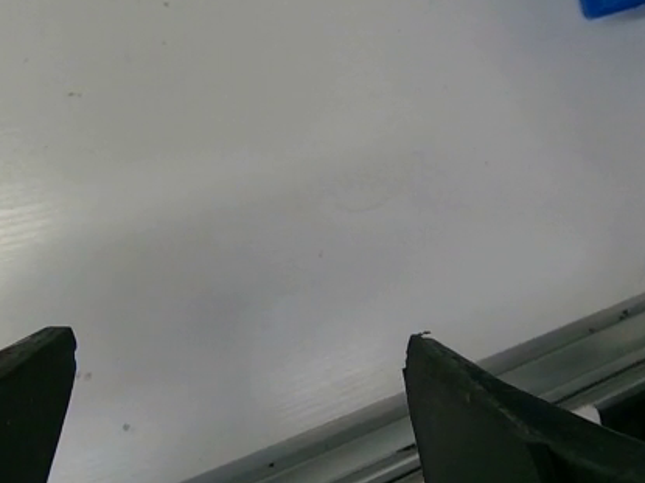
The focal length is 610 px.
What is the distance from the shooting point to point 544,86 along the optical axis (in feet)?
1.575

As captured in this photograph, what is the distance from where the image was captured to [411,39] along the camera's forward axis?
1.414ft

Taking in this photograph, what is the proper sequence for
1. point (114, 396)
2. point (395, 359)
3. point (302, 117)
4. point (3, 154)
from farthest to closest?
point (395, 359)
point (302, 117)
point (114, 396)
point (3, 154)

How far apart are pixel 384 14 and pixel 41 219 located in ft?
0.852

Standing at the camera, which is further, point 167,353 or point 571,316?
point 571,316

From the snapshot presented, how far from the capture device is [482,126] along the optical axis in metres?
0.456

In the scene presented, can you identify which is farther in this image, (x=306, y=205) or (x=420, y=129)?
(x=420, y=129)

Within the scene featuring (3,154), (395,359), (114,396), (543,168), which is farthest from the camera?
(543,168)

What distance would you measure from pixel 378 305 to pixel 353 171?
0.091m

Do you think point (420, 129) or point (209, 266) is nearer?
point (209, 266)

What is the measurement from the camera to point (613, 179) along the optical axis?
1.670ft

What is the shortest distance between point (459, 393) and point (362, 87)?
1.086 feet

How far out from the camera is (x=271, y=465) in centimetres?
38.9

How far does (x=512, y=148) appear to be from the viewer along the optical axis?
0.467 metres

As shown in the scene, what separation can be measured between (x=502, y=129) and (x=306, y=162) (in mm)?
158

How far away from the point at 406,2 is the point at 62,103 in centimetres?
23.8

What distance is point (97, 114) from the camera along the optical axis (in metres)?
0.343

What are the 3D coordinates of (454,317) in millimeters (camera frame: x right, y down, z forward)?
(94, 55, 446)

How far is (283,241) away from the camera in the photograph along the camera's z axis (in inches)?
15.37

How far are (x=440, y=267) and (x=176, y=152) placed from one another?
0.658ft

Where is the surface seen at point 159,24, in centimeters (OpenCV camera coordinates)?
(-9.7, -12.8, 35.9)

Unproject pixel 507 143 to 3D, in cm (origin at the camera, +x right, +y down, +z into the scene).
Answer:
(13.4, -7.1, 46.5)

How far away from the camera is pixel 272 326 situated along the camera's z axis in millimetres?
387
